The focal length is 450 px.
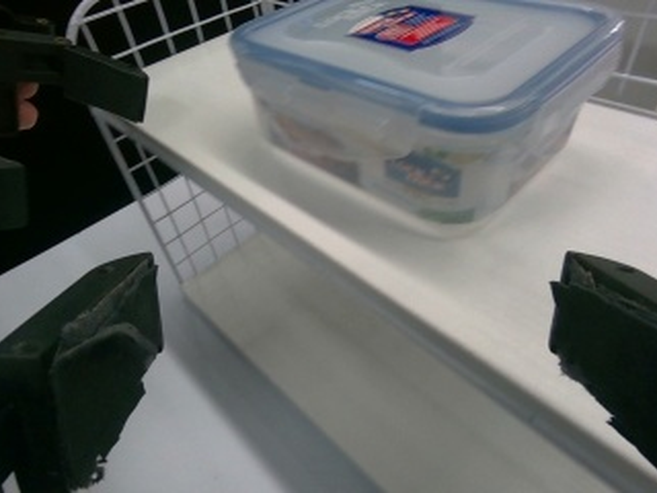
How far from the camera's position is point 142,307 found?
8.2cm

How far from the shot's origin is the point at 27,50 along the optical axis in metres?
0.187

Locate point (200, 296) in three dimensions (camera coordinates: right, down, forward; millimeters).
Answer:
(-116, 45, 399)

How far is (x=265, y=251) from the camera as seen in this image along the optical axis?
0.430 m

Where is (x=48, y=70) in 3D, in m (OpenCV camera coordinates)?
(-0.126, -0.079, 0.196)

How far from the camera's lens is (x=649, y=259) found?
19.5 cm

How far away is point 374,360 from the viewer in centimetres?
33.5

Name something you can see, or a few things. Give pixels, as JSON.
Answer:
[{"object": "blue-rimmed snap lid", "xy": [456, 40]}]

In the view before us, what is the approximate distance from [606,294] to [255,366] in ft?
1.013

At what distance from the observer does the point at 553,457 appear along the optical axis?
274 mm

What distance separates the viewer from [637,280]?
8.1cm

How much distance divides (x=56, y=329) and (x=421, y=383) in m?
0.291

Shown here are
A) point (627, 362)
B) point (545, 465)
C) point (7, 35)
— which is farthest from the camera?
point (545, 465)

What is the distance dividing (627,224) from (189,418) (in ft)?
1.006

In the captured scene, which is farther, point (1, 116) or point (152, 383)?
point (152, 383)

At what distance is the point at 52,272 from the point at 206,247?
16.7cm

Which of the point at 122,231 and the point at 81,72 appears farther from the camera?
the point at 122,231

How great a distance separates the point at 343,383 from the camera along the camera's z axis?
325 mm
